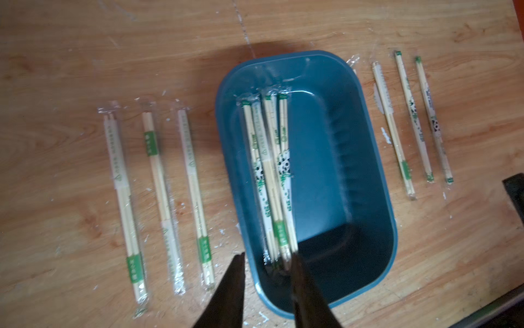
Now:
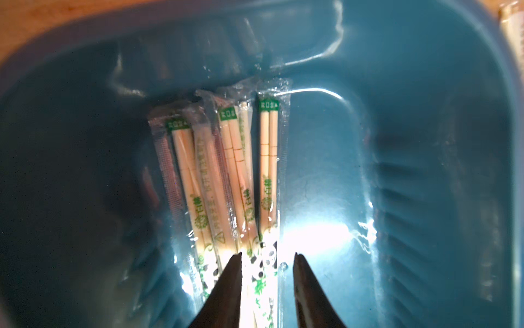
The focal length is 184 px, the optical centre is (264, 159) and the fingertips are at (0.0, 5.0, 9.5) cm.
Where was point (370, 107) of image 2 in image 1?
[324, 98]
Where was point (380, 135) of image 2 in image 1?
[330, 109]
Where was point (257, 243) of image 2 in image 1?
[280, 156]
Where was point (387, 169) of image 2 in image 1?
[335, 123]
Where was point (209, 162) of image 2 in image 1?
[259, 118]
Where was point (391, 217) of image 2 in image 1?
[339, 145]
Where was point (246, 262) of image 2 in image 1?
[276, 164]
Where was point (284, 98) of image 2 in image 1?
[289, 94]
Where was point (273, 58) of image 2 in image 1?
[283, 78]
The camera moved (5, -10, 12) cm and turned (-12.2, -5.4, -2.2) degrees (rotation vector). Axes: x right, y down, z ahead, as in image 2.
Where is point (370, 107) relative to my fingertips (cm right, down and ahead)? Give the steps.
In image 1: (324, 98)
Lens distortion: small, but non-square pixels can throw off triangulation
Depth by eye ~ 10.3 cm
Right of the camera ~ 5.9 cm
Down from the camera ~ -2.7 cm
From the fingertips = (right, down, depth) - fingertips = (5.9, -2.7, 10.3) - (0.0, 5.0, 9.5) = (5.9, -7.7, 0.8) cm
If I closed now, would that point be between the fingertips? no
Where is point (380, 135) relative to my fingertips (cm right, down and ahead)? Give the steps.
In image 1: (330, 109)
Lens distortion: small
With the camera's turn undone = (330, 109) rotated by (12.2, 5.4, 2.2) degrees = (360, 64)
Parallax in y = 64 - 135 = -71 px
Pixels from centre = 64 - 159 = -95 px
Depth = (focal length * move down - pixels from centre * move ahead) / parallax = (184 * (-10) - (-95) * 12) / (-71) = (-1840 - (-1140)) / (-71) = -700 / (-71) = 9.9 cm
Right of the camera = (x - centre x) * depth / focal length = (380 - 264) * 9.9 / 184 = 6.2 cm
Down from the camera = (y - centre y) * depth / focal length = (135 - 159) * 9.9 / 184 = -1.3 cm
From the fingertips = (right, down, depth) - fingertips = (6.2, -1.3, 9.9) - (0.0, 5.0, 9.5) = (6.2, -6.3, 0.4) cm
If I closed now, would that point be between the fingertips? no
